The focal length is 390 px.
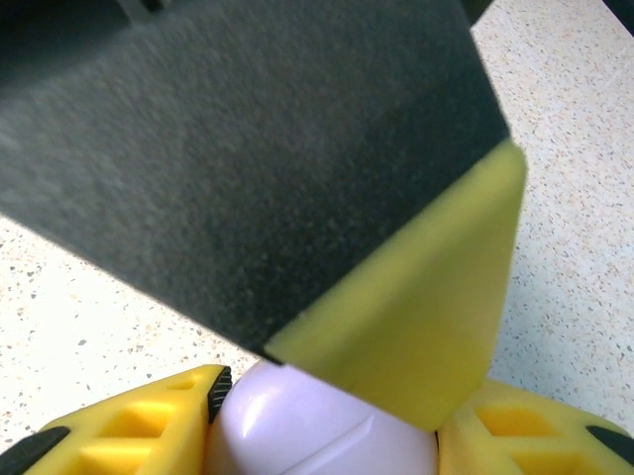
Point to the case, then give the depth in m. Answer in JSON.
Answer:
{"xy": [317, 435], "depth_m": 0.072}

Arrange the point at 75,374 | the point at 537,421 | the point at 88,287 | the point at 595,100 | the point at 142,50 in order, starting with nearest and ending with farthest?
the point at 142,50
the point at 537,421
the point at 75,374
the point at 88,287
the point at 595,100

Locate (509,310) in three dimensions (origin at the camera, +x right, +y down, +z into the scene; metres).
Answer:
(0.148, 0.053, 0.298)

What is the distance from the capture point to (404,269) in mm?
51

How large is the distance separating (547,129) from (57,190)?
448 mm

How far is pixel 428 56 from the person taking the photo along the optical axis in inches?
1.81

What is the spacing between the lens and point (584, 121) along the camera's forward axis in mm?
403

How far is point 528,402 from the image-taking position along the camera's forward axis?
0.07 metres

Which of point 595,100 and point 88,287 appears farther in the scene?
point 595,100

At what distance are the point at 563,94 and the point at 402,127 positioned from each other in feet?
1.55

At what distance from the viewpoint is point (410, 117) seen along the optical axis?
0.05 m

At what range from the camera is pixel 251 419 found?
7.2 centimetres

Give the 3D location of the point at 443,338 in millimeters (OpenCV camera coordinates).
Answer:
(20, 15, 61)

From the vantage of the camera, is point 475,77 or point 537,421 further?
point 537,421

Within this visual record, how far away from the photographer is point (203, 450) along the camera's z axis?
0.241ft

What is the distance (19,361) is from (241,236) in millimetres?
269

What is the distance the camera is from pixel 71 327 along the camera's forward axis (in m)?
0.25

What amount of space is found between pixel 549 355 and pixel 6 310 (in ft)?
1.24
